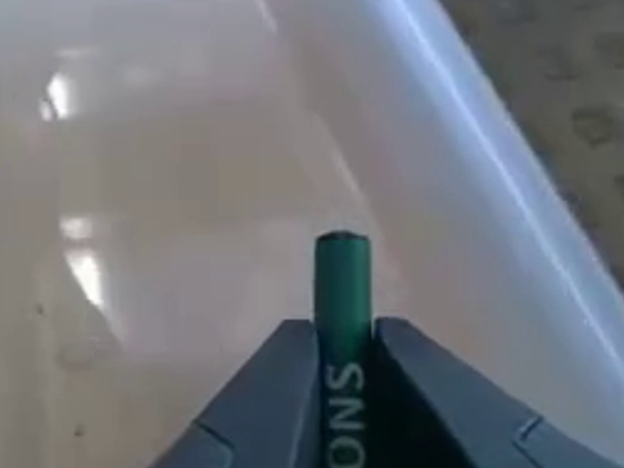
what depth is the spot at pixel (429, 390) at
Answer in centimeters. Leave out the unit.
8
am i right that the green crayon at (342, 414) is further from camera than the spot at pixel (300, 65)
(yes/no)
no
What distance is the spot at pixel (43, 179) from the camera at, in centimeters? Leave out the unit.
14
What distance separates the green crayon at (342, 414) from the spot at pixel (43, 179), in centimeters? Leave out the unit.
8
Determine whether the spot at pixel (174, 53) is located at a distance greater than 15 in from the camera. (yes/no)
no
